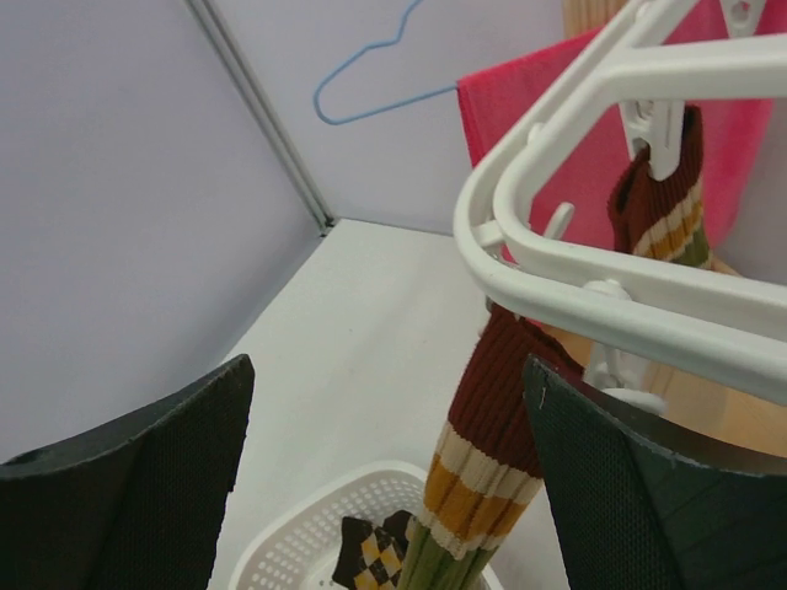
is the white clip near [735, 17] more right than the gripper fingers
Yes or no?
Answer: yes
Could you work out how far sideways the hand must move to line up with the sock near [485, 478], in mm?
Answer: right 34mm
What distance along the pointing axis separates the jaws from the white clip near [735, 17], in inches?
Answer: 12in
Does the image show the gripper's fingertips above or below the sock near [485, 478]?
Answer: above
